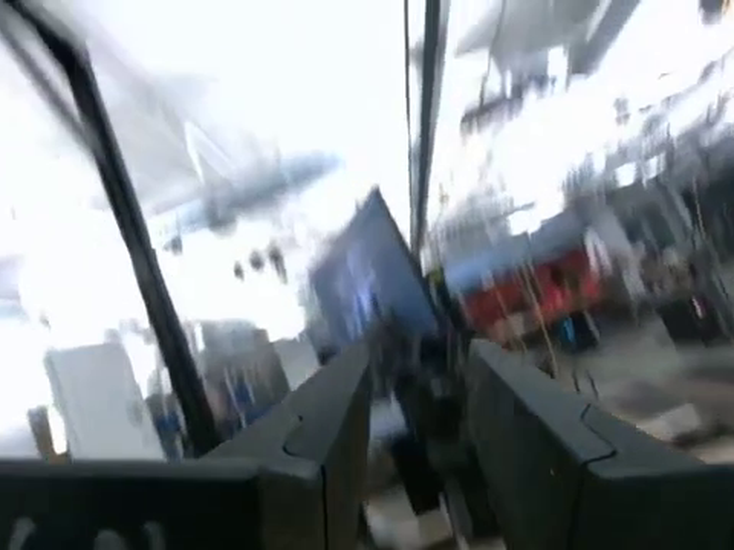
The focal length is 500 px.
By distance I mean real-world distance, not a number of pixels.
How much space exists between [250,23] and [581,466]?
2.556 m

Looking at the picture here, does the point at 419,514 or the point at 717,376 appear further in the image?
the point at 717,376

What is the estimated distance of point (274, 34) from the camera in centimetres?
237.1

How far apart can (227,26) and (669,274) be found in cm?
454.1

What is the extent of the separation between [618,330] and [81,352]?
5247mm

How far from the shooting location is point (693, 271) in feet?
15.164

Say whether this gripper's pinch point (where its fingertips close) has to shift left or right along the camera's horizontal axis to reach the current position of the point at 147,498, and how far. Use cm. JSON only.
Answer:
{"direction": "left", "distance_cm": 2.7}

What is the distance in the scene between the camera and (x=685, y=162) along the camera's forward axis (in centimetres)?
450.8

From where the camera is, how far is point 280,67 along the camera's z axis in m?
2.613

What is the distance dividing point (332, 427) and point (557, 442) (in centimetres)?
3.2

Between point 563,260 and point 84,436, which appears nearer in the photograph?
point 84,436

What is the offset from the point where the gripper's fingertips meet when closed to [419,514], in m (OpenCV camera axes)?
(0.109, 0.530, 1.018)

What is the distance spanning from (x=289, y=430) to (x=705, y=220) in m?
5.440

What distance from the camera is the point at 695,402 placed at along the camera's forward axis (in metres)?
3.382

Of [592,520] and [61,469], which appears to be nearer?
[61,469]

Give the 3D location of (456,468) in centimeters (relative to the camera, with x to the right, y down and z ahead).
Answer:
(13.6, 29.3, 74.5)

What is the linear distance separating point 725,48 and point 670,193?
49.99 inches

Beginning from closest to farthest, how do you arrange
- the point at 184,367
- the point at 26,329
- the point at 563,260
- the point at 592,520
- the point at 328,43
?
1. the point at 592,520
2. the point at 184,367
3. the point at 328,43
4. the point at 26,329
5. the point at 563,260

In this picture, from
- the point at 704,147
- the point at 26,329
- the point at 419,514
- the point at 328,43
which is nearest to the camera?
the point at 419,514

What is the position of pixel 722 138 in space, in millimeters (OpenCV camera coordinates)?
(3129, -1206, 4278)

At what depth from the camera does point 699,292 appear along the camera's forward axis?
4611 mm

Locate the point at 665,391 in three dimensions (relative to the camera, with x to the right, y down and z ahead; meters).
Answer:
(2.363, 0.925, 3.847)

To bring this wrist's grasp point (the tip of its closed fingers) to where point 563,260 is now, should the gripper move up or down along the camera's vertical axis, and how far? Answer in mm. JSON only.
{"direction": "up", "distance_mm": 178}

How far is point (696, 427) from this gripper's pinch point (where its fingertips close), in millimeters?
854

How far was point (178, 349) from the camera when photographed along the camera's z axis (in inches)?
31.41

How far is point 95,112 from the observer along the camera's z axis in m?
0.848

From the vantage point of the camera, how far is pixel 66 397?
4233 mm
